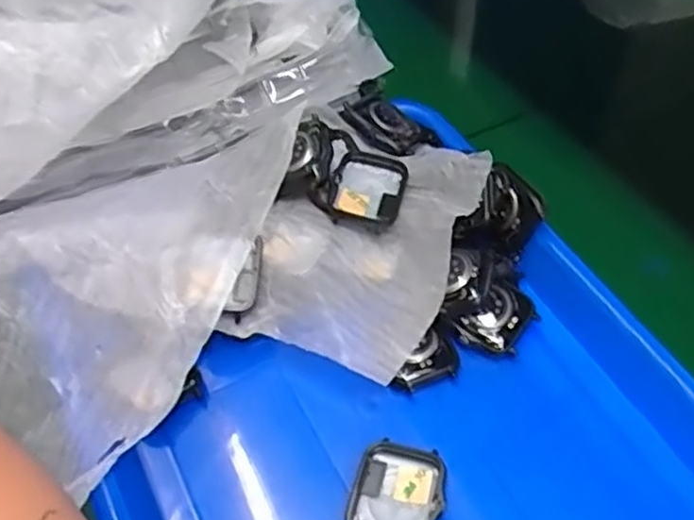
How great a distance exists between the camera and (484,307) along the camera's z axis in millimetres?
346

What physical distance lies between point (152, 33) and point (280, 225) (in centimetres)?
10.7

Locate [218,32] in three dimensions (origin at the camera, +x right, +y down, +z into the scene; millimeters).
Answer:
(-67, -119, 380)

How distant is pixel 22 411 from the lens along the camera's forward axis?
1.074 ft

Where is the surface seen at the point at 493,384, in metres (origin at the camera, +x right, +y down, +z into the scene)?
(0.071, 0.061, 0.343)

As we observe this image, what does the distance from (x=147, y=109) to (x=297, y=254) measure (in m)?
0.116

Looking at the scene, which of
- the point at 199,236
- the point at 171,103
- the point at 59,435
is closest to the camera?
the point at 59,435

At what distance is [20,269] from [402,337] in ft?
0.598

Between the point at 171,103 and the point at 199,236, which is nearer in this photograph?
the point at 199,236

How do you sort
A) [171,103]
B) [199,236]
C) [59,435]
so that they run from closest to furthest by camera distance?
[59,435]
[199,236]
[171,103]

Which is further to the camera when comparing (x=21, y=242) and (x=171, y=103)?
(x=171, y=103)

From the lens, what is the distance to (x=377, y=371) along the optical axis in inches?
12.57

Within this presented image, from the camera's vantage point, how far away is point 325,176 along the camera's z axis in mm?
378

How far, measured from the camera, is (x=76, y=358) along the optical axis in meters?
0.325

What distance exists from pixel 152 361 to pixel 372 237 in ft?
0.418

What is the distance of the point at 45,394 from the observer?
326 mm

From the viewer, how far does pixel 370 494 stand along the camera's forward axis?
310 millimetres

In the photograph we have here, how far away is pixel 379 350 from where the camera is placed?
32.5 cm

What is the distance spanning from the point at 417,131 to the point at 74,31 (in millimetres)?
188

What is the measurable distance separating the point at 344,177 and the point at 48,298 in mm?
158

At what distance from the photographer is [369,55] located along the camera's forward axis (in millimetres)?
424

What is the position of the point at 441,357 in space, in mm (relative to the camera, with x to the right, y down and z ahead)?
(46, 47, 345)

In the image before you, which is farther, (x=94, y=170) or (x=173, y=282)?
(x=94, y=170)
